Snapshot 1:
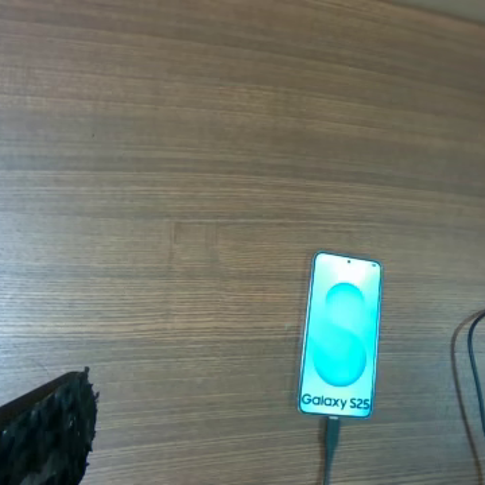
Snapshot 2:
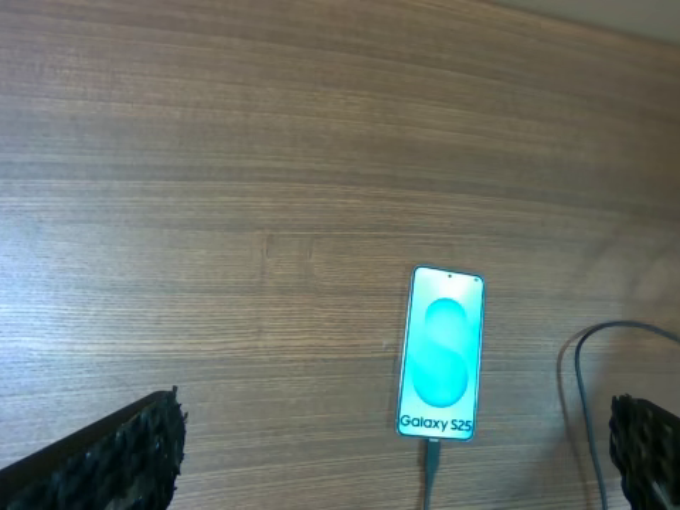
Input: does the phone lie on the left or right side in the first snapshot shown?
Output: Right.
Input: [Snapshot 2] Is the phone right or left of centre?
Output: Right.
